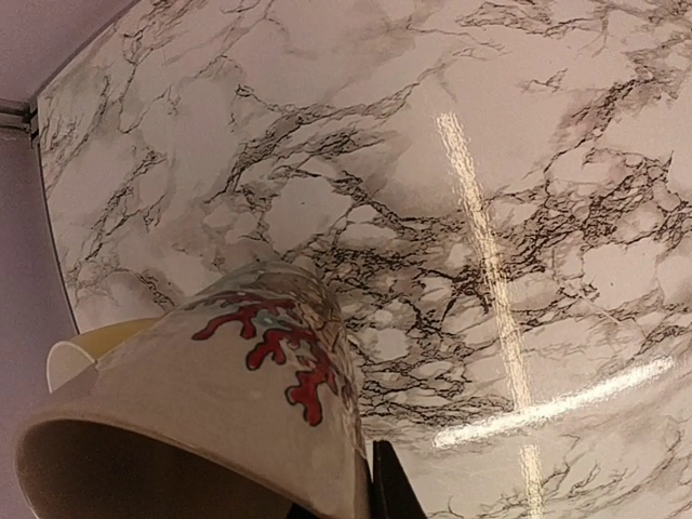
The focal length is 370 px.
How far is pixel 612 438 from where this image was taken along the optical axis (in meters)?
0.197

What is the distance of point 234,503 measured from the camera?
0.381ft

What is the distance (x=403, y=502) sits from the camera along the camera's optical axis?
0.063 meters

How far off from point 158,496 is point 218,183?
19.3 centimetres

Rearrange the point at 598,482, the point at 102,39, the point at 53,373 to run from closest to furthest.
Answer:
the point at 53,373 → the point at 598,482 → the point at 102,39

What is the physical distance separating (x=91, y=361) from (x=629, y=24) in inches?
15.09

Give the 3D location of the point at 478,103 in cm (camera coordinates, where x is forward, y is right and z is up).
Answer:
(19.2, 7.4, 9.6)

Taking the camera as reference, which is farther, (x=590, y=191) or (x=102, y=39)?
(x=102, y=39)

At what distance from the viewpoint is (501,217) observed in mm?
198

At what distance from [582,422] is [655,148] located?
188mm

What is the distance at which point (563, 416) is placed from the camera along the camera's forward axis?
204mm

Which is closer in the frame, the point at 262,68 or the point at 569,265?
the point at 569,265

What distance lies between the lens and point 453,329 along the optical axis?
0.698 ft

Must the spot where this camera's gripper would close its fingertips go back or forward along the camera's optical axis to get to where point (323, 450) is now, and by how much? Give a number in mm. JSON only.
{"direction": "back", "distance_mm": 24}

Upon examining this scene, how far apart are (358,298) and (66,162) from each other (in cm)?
30.6

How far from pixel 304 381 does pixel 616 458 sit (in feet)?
0.869

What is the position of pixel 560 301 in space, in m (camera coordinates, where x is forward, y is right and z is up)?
(0.196, 0.126, -0.021)

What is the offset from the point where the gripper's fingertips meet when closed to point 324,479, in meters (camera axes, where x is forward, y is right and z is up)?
(-0.031, -0.006, 0.012)

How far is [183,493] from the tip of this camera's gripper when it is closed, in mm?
75

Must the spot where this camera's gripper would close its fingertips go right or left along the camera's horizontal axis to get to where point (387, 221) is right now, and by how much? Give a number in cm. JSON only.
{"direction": "right", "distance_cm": 1.9}

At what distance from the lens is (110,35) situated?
24.0 cm

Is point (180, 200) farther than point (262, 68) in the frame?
Yes

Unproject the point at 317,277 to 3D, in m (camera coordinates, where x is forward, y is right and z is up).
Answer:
(0.225, -0.022, -0.007)

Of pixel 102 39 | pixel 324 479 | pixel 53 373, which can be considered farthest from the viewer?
pixel 102 39

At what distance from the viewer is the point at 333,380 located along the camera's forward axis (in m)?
0.097

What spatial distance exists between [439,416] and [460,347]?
5.1 centimetres

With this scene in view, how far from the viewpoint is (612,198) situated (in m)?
0.181
